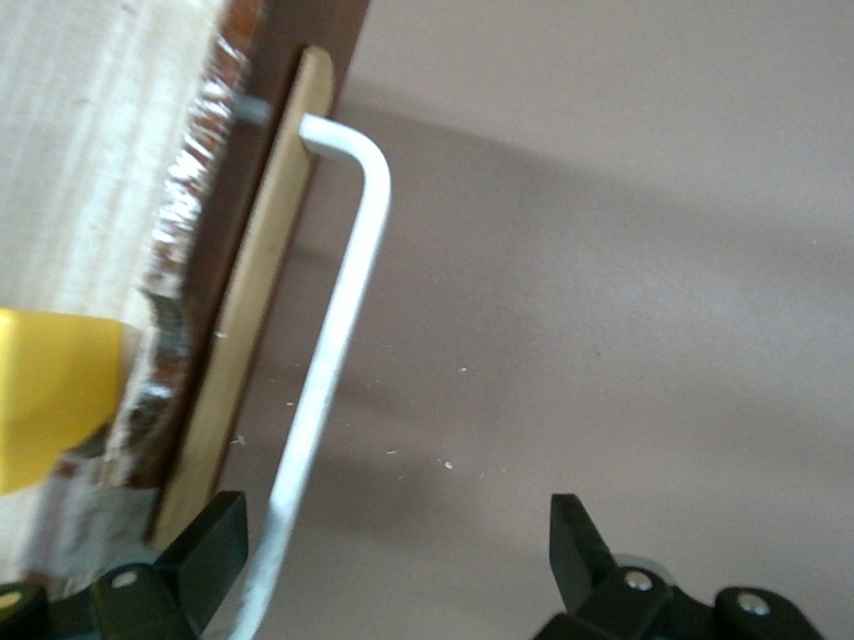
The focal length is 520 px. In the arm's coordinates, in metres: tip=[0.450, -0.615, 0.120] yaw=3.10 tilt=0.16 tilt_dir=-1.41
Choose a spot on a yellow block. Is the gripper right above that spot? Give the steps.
Yellow block: pixel (60, 360)
Spot straight below the gripper: (421, 448)
Offset right in the picture ≈ -0.107 m
Offset up in the picture ≈ 0.054 m
Picture right, in the arm's axes = (cos(yaw), sin(yaw)) = (cos(3.10), sin(3.10)) = (-0.999, 0.042)
Picture up, in the arm's axes = (-sin(yaw), cos(yaw)) = (-0.042, -0.999)
Move = offset right × picture right + offset up × picture up = -0.107 × (-0.999, 0.042) + 0.054 × (-0.042, -0.999) = (0.105, -0.058) m
Goal = tip + move = (0.450, -0.615) + (0.105, -0.058) = (0.555, -0.673) m
Length of the move = √(0.105² + (-0.058)²) = 0.120 m
Lined up (within 0.02 m)? 0.120 ≥ 0.02, so no
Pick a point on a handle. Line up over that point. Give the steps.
Handle: pixel (327, 139)
Spot straight below the gripper: (421, 448)
Offset right in the picture ≈ -0.016 m
Offset up in the picture ≈ 0.115 m
Picture right, in the arm's axes = (cos(yaw), sin(yaw)) = (cos(3.10), sin(3.10)) = (-0.999, 0.042)
Picture up, in the arm's axes = (-sin(yaw), cos(yaw)) = (-0.042, -0.999)
Move = offset right × picture right + offset up × picture up = -0.016 × (-0.999, 0.042) + 0.115 × (-0.042, -0.999) = (0.011, -0.116) m
Goal = tip + move = (0.450, -0.615) + (0.011, -0.116) = (0.461, -0.731) m
Length of the move = √(0.011² + (-0.116)²) = 0.117 m
Lined up before the move (within 0.02 m)? 0.117 ≥ 0.02, so no
